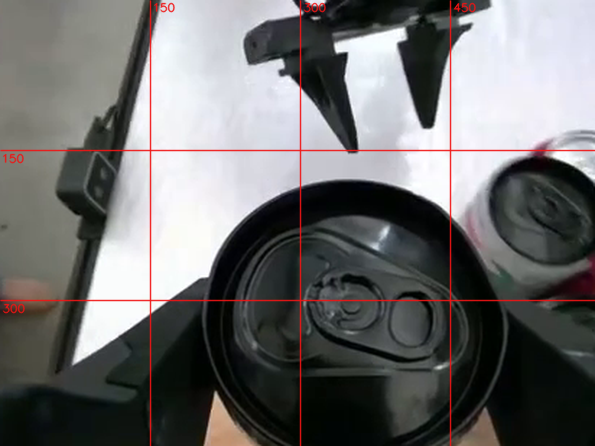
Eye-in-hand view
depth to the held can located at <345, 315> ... 9 cm
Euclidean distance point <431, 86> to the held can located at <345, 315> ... 32 cm
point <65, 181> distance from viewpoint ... 39 cm
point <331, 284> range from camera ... 9 cm
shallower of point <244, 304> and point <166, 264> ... point <244, 304>
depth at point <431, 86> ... 37 cm
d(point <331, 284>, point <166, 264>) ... 34 cm
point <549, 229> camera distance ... 21 cm
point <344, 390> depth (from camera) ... 9 cm
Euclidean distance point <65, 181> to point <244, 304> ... 35 cm
